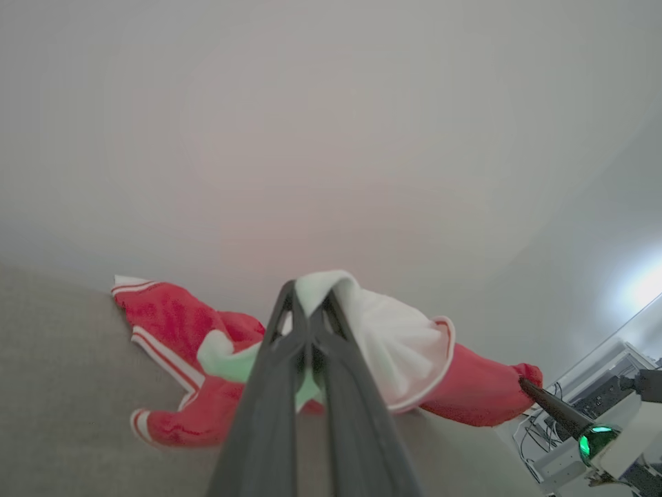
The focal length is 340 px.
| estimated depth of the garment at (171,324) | 281 millimeters |
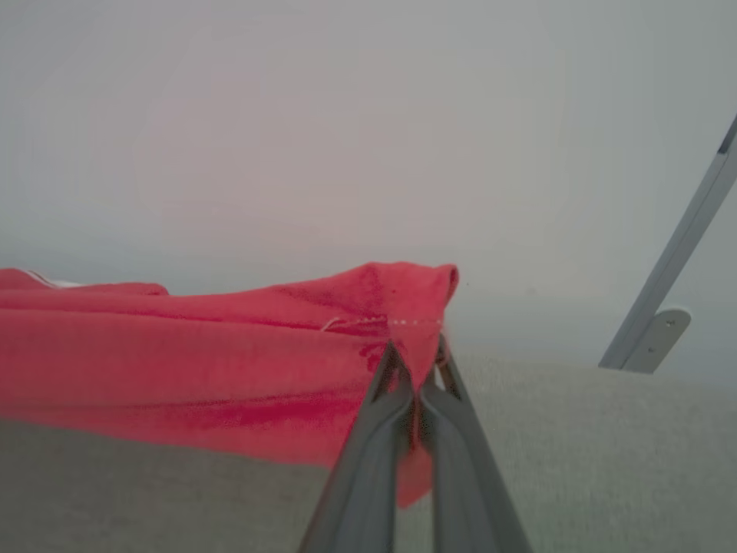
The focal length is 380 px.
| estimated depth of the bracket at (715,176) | 301 millimeters |
